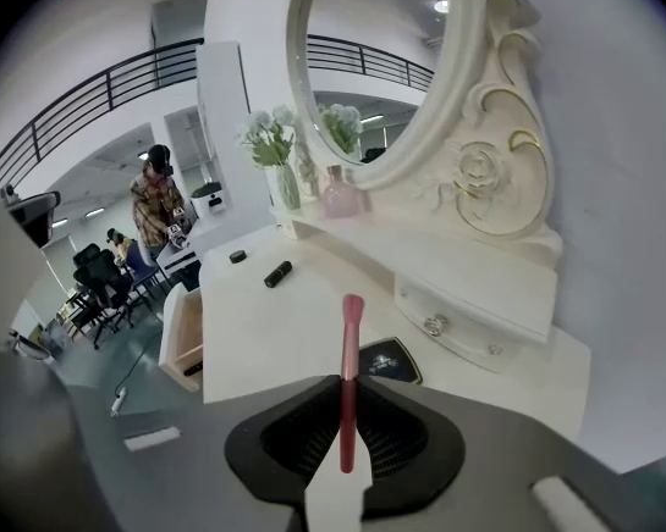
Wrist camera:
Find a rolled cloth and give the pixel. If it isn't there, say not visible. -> not visible
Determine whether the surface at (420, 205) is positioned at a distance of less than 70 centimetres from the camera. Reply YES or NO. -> YES
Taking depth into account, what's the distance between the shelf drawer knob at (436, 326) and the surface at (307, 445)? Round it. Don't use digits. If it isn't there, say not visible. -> seventeen centimetres
